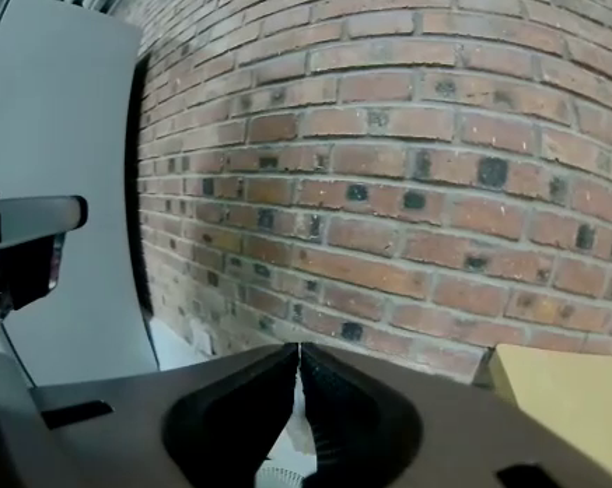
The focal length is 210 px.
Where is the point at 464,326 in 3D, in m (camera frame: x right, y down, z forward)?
(0.248, 0.130, 0.278)

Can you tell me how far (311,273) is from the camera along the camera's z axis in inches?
15.07

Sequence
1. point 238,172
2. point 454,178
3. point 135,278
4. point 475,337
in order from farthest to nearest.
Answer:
1. point 135,278
2. point 238,172
3. point 475,337
4. point 454,178

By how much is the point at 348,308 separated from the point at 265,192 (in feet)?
0.867

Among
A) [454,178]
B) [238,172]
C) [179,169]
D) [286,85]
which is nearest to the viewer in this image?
[454,178]

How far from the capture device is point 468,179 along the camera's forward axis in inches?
9.55

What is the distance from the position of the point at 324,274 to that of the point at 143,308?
960 millimetres

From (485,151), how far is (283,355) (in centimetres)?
33.6

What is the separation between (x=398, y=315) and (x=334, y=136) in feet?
1.015

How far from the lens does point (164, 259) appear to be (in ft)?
2.078

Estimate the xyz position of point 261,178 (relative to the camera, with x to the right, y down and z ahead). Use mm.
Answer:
(-87, -127, 392)

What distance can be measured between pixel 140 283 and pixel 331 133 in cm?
98.0

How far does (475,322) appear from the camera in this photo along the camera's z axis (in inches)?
10.57

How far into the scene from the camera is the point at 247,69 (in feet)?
1.167

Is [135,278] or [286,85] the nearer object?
[286,85]

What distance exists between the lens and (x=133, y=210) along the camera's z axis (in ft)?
2.300

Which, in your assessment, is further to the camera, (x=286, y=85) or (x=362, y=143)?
(x=286, y=85)

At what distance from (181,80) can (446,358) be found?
2.936ft

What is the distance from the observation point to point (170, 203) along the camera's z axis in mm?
556

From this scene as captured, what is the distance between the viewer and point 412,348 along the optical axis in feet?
1.058

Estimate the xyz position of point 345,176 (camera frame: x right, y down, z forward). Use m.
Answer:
(0.062, -0.106, 0.323)

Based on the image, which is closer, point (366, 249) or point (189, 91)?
point (366, 249)

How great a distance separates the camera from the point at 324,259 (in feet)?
1.199
